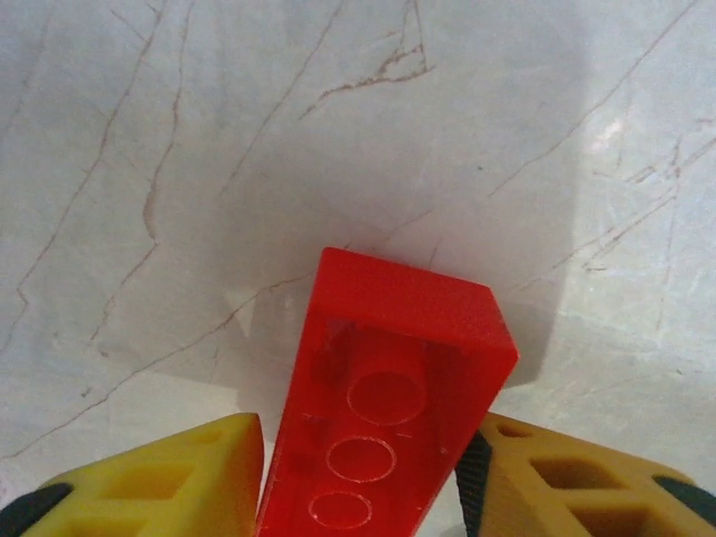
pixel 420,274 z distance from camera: 81 millimeters
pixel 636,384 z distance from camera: 96 millimeters
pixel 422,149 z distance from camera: 74 millimeters
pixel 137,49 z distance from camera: 68 millimeters
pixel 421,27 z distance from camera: 65 millimeters
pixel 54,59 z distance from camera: 69 millimeters
